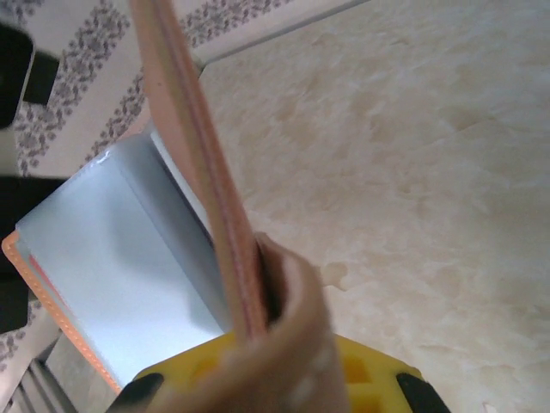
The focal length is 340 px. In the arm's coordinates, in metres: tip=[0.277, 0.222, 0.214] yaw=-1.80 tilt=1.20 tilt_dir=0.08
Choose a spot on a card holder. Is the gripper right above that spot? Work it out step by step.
Card holder: at (119, 241)
Going straight down, the gripper lands at: (461, 407)
Gap right in the picture ~ -0.037 m
Gap up in the picture ~ 0.029 m
Picture right, in the arm's axes = (cos(yaw), sin(yaw)) = (cos(-1.80), sin(-1.80)) = (-0.227, -0.974)
Picture up, in the arm's axes = (-sin(yaw), cos(yaw)) = (0.974, -0.227)
Move = gap right * picture right + gap up * picture up = -0.037 * (-0.227, -0.974) + 0.029 * (0.974, -0.227) = (0.037, 0.029) m
Goal = tip + move = (0.277, 0.222) + (0.037, 0.029) = (0.314, 0.251) m
Length of the move = sqrt(0.037**2 + 0.029**2) = 0.047 m
Lined up (within 0.02 m)? 0.047 >= 0.02, so no
